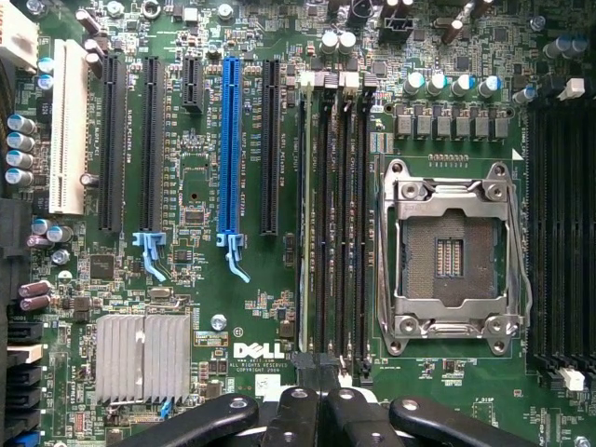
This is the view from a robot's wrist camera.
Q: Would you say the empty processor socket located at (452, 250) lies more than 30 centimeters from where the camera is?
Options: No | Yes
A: No
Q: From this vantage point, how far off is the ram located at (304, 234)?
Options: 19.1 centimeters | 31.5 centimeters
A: 19.1 centimeters
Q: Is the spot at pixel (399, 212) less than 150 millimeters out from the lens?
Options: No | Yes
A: No
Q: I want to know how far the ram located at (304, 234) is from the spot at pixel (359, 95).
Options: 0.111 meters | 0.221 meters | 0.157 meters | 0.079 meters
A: 0.079 meters
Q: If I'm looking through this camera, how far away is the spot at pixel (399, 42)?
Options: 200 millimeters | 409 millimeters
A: 200 millimeters
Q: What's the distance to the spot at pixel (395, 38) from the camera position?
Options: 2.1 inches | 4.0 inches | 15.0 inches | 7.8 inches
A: 7.8 inches
